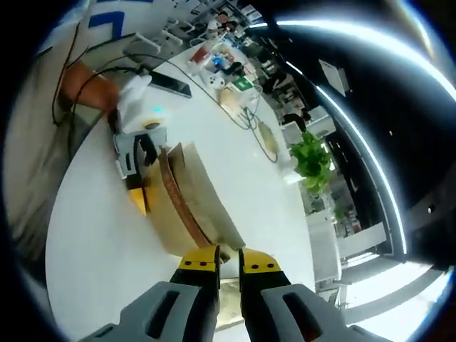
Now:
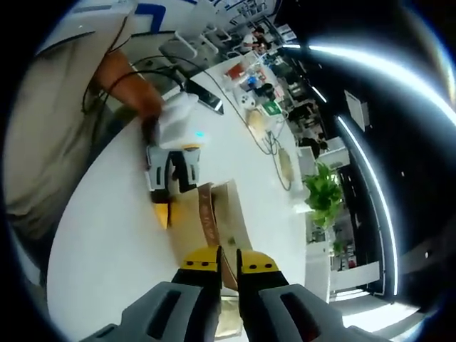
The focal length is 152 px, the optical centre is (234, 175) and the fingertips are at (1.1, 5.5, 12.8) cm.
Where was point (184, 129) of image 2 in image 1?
[141, 108]
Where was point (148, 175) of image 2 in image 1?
[119, 163]
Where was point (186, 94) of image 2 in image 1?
[139, 76]
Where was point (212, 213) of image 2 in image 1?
[173, 178]
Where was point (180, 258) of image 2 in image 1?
[165, 242]
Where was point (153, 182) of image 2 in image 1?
[124, 168]
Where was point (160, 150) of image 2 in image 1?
[125, 136]
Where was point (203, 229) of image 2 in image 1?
[170, 198]
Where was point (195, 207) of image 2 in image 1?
[160, 180]
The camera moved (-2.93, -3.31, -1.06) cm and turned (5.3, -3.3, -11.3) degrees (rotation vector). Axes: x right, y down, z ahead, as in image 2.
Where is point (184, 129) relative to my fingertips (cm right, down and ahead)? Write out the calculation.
In image 1: (141, 108)
Lens distortion: too large to triangulate
Depth ≈ 17.3 cm
Right of the camera ≈ -6.0 cm
Down from the camera ≈ -5.7 cm
Offset = (right, down, depth) − fingertips = (-6.0, -5.7, 17.3) − (1.1, 5.5, 12.8) = (-7.1, -11.2, 4.5) cm
Between the fingers? no
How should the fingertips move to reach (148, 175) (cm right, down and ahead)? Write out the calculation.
In image 1: (119, 163)
Lens distortion: too large to triangulate
Depth ≈ 19.8 cm
Right of the camera ≈ -12.6 cm
Down from the camera ≈ 0.0 cm
Offset = (right, down, depth) − fingertips = (-12.6, 0.0, 19.8) − (1.1, 5.5, 12.8) = (-13.7, -5.5, 7.0) cm
Between the fingers? no
